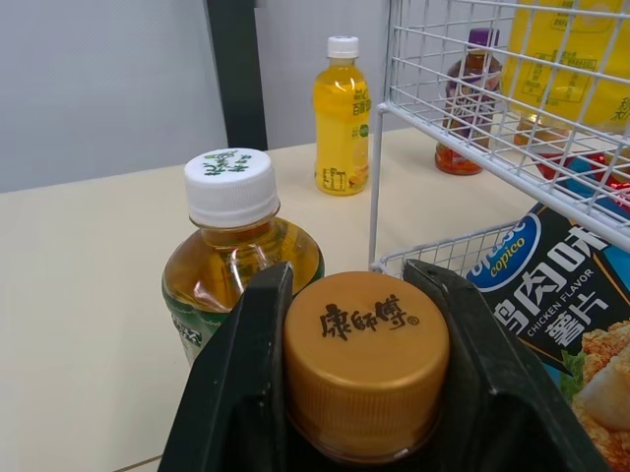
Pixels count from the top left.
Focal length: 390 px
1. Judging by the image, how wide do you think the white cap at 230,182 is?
Just about 1.1in.
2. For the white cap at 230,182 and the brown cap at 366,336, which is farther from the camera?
My answer is the white cap.
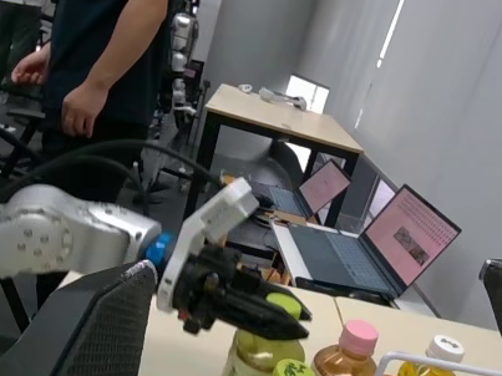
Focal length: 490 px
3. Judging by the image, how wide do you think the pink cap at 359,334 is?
Just about 1.1in.
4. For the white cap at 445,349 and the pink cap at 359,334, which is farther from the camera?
My answer is the pink cap.
